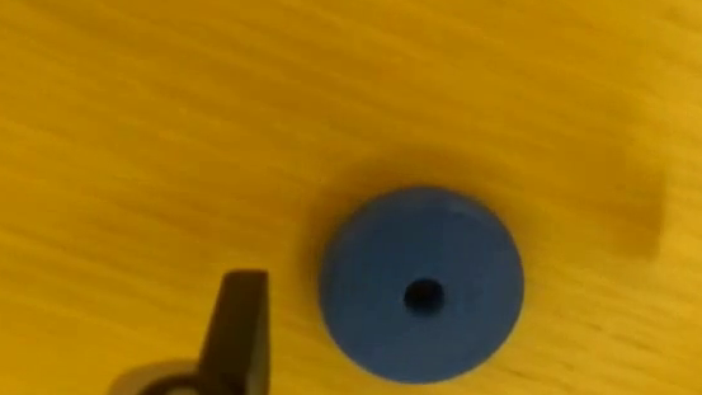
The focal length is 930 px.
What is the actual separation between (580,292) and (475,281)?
2.6 cm

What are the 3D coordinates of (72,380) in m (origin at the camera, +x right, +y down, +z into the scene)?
(-0.053, 0.035, 0.179)

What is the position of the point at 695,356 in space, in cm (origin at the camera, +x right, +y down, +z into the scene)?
(7.0, 3.3, 19.2)

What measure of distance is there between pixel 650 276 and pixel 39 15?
12.4cm

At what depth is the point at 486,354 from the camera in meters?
0.177

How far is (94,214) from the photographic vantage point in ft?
0.549

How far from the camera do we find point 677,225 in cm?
18.1

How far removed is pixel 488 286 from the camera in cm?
17.2

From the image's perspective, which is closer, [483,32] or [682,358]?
[483,32]

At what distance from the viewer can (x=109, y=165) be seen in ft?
0.539

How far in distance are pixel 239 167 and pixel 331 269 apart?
0.025 metres

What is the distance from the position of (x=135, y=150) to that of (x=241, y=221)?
0.023 meters

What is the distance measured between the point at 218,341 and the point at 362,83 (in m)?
0.056

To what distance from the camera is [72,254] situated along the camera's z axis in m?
0.170

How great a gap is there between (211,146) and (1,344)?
0.182 ft

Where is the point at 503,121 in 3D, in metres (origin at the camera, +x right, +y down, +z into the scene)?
(0.028, -0.014, 0.170)

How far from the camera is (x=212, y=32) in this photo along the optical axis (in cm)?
15.8

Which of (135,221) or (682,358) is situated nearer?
(135,221)

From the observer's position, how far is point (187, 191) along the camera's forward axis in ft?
0.550

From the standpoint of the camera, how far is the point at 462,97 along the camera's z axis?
167 millimetres
